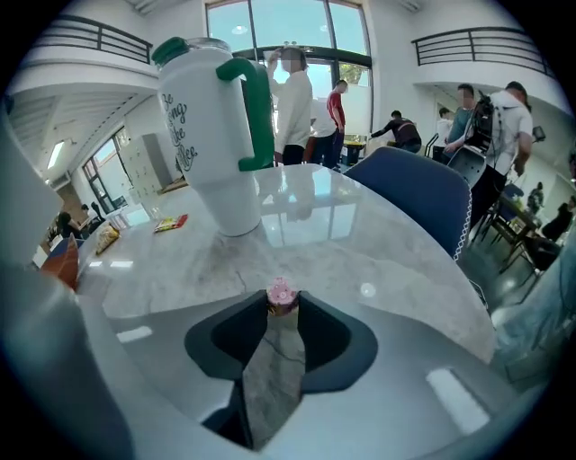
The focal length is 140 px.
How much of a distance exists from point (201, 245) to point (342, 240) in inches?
8.05

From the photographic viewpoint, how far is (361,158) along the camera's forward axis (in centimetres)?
292.6

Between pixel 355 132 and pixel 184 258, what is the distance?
3802 mm

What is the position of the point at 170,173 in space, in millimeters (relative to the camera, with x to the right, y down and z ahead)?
(-2708, -1242, 2521)

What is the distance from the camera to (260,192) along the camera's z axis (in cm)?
31.7

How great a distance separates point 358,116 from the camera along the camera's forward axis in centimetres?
238.5

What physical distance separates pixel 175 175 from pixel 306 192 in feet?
12.008

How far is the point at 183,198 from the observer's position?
347mm

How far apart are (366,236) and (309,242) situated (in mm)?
82

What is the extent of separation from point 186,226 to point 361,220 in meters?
0.313

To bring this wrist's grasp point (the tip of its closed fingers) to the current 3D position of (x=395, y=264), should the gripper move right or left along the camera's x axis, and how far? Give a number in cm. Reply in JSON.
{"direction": "right", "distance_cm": 13.6}

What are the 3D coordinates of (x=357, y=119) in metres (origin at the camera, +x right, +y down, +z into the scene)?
(1.647, -2.452, 2.439)

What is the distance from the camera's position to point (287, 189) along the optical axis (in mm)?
318

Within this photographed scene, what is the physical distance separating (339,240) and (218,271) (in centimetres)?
15.9

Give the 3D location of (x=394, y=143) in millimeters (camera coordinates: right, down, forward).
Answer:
(1888, -1451, 1775)

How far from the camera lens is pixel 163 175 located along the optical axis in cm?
230.9

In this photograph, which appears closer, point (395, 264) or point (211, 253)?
point (395, 264)

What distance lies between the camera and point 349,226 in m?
0.193

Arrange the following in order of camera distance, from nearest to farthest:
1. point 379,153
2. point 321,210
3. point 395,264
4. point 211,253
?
point 395,264, point 211,253, point 321,210, point 379,153

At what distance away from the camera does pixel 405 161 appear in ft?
0.836

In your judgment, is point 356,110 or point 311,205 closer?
point 311,205

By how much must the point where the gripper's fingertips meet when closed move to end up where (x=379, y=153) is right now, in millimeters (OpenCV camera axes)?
(282, -270, 221)

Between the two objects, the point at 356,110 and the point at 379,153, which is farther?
the point at 356,110

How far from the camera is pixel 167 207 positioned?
31.5 cm

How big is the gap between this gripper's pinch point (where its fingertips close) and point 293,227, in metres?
0.111

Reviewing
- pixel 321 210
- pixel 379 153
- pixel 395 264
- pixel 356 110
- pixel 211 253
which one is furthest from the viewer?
pixel 356 110
